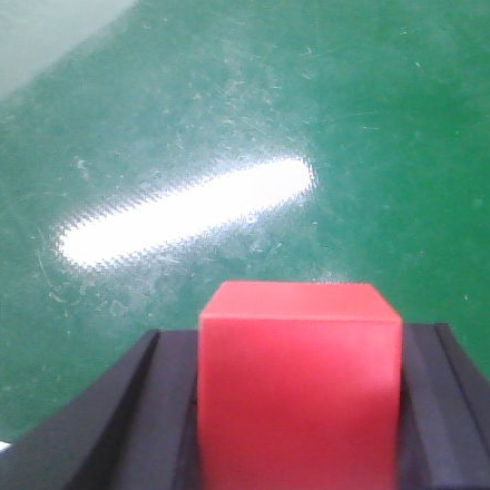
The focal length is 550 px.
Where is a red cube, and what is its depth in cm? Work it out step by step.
Location: (301, 358)
Edge pixels: (198, 394), (397, 399)
Apparent size = √((397 - 198)² + (399 - 394)²) = 199 px
Physical size ≈ 3.3 cm
Distance from the camera = focal length · physical size / apparent size = 550 · 3.3 / 199 = 9.1 cm
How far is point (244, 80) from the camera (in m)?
0.48
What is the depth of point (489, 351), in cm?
35.2
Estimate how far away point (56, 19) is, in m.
0.53
